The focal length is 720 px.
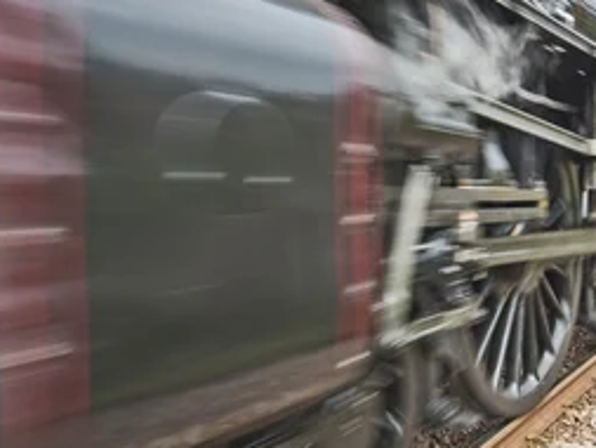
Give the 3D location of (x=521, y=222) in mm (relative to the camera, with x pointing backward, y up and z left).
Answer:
(-3233, 3, -1040)

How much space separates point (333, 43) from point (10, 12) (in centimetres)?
69

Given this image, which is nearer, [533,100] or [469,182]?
[469,182]

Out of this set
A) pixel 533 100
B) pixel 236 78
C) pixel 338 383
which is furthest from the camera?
pixel 533 100

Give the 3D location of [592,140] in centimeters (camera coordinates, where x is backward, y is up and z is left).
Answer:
(-354, 44, -153)

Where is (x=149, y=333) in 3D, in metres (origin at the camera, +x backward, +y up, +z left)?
(-1.20, -0.17, 0.22)

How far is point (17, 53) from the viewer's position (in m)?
1.03

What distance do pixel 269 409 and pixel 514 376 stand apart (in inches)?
86.5

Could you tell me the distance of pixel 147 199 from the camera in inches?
46.8

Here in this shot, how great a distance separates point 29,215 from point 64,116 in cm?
14

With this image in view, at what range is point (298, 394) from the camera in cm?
152

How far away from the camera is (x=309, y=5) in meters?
1.56

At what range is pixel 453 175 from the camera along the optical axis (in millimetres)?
2603

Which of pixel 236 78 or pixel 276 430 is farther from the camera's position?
pixel 276 430

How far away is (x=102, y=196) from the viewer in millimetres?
1131

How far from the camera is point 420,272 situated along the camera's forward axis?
2.30 meters

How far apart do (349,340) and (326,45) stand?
64cm

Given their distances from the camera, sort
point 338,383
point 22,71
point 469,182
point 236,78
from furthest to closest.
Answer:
1. point 469,182
2. point 338,383
3. point 236,78
4. point 22,71

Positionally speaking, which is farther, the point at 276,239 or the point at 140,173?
the point at 276,239

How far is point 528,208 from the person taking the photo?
306 centimetres

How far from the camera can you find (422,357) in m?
2.47

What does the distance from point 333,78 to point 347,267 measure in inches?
16.0

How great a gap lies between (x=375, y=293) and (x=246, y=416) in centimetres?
54
